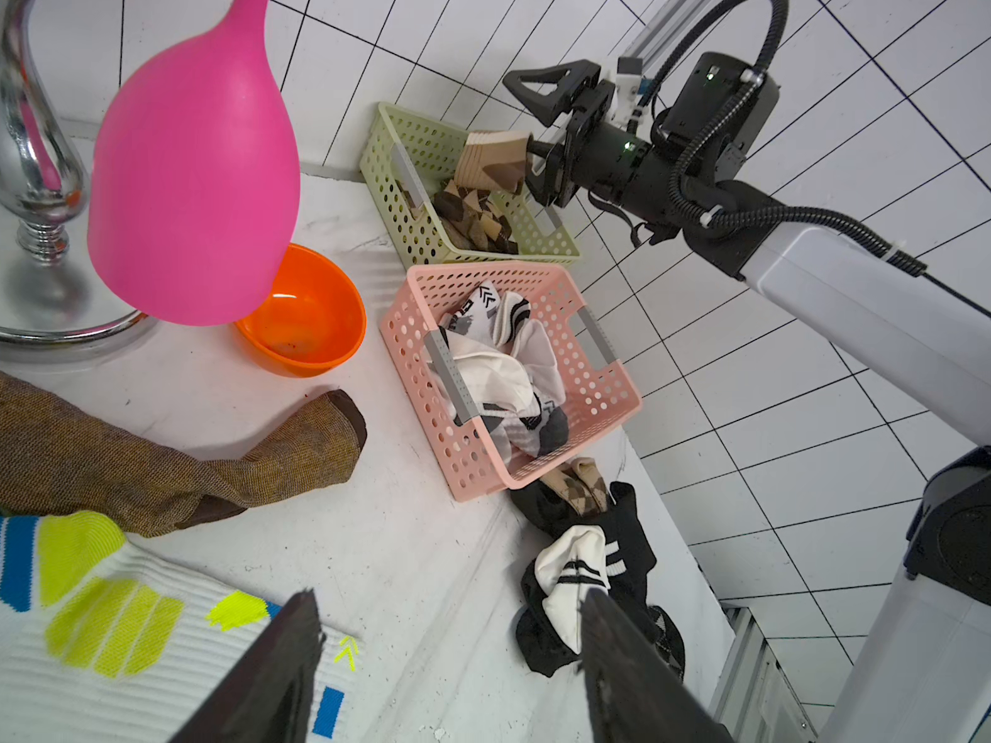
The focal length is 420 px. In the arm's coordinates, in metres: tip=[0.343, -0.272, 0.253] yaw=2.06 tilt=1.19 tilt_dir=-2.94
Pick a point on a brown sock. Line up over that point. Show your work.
Brown sock: at (72, 439)
Going straight down, the gripper lands at: (208, 665)
Error right in the image: about -0.104 m
Error up in the image: about 0.090 m
Image right, in the arm's axes = (cos(yaw), sin(yaw)) = (cos(2.06), sin(2.06)) = (-0.470, 0.883)
Image up, in the arm's axes = (-sin(yaw), cos(yaw)) = (-0.883, -0.470)
Move = error right * image right + error up * image up = -0.104 * (-0.470, 0.883) + 0.090 * (-0.883, -0.470) = (-0.031, -0.134) m
Goal = tip + move = (0.343, -0.272) + (-0.031, -0.134) = (0.312, -0.406) m
Distance to move = sqrt((-0.031)^2 + (-0.134)^2) = 0.138 m
Lined up before moving (within 0.02 m)? 0.138 >= 0.02, so no
